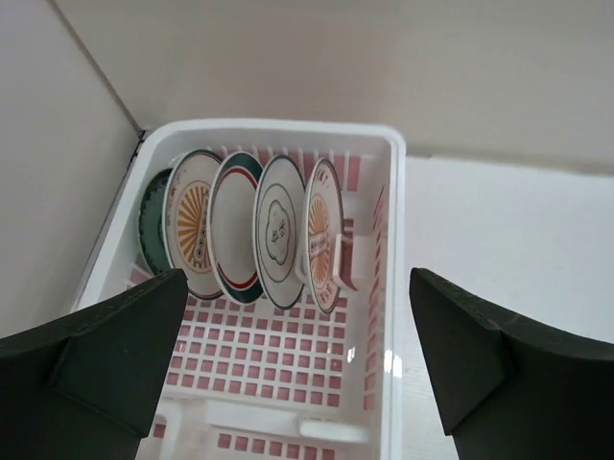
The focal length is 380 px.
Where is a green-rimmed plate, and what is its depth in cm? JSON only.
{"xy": [235, 228], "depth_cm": 41.2}
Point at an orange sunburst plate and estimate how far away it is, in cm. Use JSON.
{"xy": [192, 225], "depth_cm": 42.9}
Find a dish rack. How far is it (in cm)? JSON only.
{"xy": [288, 126], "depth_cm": 45.1}
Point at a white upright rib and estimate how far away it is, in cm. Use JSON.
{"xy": [338, 260], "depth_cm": 46.4}
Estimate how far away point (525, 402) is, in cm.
7.0
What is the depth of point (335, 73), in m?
0.499
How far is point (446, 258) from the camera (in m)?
0.527
